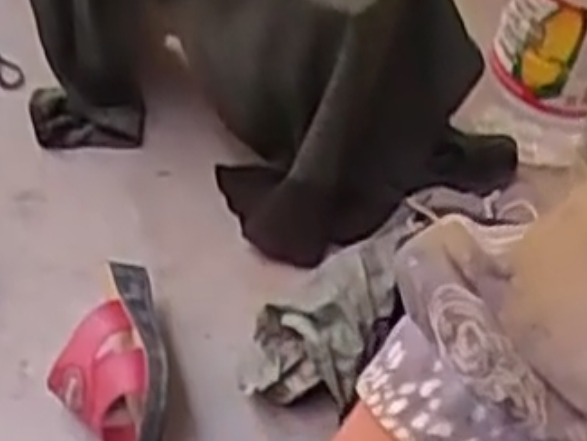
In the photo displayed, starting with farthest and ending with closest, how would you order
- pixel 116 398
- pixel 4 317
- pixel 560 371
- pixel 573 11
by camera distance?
pixel 573 11
pixel 4 317
pixel 116 398
pixel 560 371

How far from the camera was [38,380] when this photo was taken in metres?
1.052

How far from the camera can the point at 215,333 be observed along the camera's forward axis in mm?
1145

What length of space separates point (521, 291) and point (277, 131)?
1159 mm

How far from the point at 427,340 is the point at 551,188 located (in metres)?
1.085

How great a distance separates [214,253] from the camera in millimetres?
1232

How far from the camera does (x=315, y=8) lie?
1239mm

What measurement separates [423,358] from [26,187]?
1.018 m

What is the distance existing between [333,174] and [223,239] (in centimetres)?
13.3

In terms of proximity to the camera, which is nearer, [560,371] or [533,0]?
[560,371]

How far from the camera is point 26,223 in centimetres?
122.4

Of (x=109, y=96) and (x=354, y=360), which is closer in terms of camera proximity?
(x=354, y=360)

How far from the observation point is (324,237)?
1.210 metres

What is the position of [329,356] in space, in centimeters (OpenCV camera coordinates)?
(3.1, 11.8, 103.2)

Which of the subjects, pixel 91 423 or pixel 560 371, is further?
pixel 91 423

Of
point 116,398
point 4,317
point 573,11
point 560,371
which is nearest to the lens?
point 560,371

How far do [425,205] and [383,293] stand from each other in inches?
6.57

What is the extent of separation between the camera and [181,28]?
1.353m

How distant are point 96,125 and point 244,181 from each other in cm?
18.1

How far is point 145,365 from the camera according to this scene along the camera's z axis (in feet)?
3.188

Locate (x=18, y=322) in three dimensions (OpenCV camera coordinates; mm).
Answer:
(-250, 93, 1088)

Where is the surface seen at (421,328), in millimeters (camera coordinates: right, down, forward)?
(35, 30, 327)

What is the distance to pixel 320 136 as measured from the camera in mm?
1167
